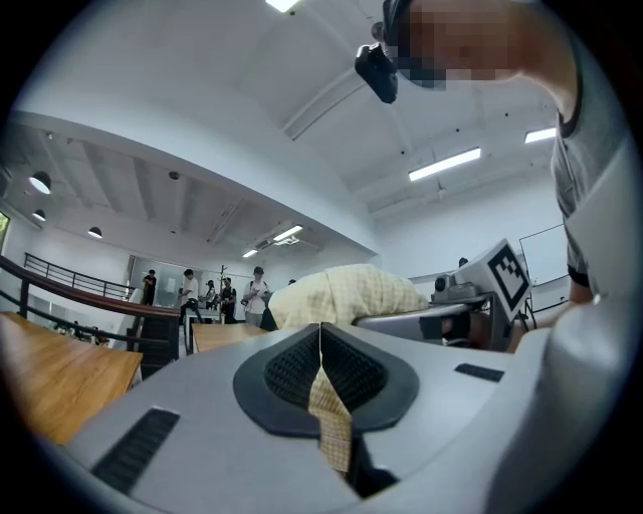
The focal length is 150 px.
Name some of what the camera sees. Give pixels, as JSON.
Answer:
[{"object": "cloth", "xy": [329, 416]}]

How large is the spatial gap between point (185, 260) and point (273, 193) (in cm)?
503.5

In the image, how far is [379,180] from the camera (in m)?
2.39

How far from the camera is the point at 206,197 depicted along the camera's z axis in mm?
2977

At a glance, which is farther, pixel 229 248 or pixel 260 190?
pixel 229 248

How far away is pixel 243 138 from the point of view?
4.145ft

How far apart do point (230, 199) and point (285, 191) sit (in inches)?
95.21

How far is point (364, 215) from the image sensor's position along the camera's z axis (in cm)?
302.5

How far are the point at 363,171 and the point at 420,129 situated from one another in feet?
3.87

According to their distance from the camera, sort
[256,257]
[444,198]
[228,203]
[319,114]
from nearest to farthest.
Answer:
1. [319,114]
2. [444,198]
3. [228,203]
4. [256,257]

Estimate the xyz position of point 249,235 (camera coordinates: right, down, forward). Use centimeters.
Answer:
(-235.8, -60.6, 481.5)

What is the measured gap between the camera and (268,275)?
572.1 centimetres

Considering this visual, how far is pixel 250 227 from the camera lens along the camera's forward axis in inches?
171.17

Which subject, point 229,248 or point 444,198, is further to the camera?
point 229,248

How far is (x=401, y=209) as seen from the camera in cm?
301.8

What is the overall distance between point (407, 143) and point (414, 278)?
8.048ft

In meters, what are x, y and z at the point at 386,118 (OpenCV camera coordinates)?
(0.911, -1.847, 1.568)

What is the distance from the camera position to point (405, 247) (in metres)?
2.96
